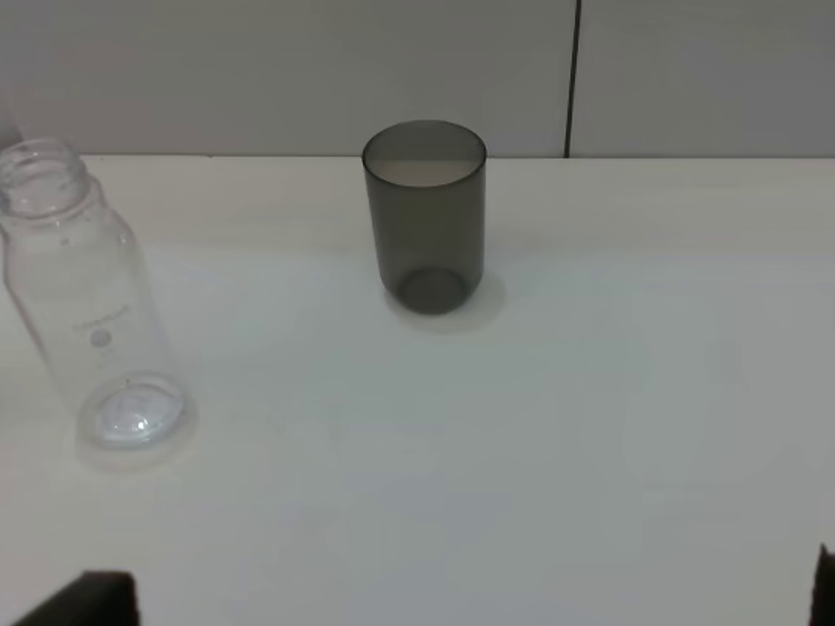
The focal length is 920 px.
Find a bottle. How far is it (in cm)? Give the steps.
Position in the image: (89, 316)
Opposite edges: (15, 145), (161, 459)
Size in pixels = √((161 - 15)² + (459 - 145)²) = 346 px
Real size ≈ 17.3 cm
Distance from the camera = focal length × real size / size in pixels = 920 × 17.3 / 346 = 46.0 cm
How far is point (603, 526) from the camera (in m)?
0.433
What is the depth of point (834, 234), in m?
0.568
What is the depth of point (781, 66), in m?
0.589
